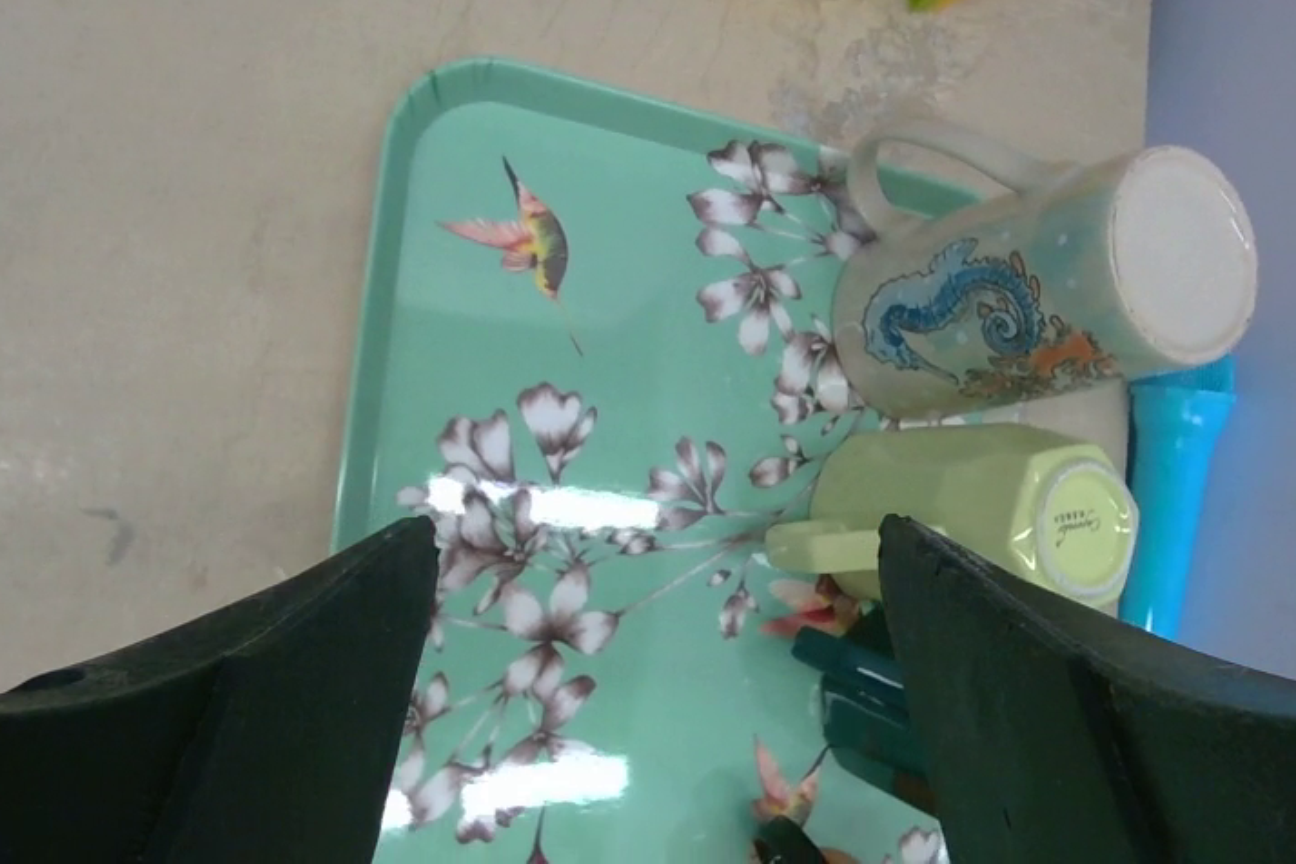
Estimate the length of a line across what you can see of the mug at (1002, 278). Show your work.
Physical span ≈ 15.4 cm
Opposite edges: (849, 261), (1253, 306)
Apparent span = √((1253 − 849)² + (306 − 261)²) = 406 px
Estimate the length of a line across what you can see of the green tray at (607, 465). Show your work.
Physical span ≈ 21.2 cm
Opposite edges: (339, 499), (833, 445)
Apparent span = √((833 − 339)² + (499 − 445)²) = 497 px
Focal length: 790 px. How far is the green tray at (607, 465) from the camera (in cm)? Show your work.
Depth = focal length × physical span ÷ apparent span = 790 × 21.2 ÷ 497 = 33.7 cm
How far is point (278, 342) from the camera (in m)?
0.288
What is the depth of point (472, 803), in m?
0.301
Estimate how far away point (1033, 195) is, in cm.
27.8
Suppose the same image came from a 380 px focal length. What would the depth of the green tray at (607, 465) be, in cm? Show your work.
Depth = focal length × physical span ÷ apparent span = 380 × 21.2 ÷ 497 = 16.2 cm
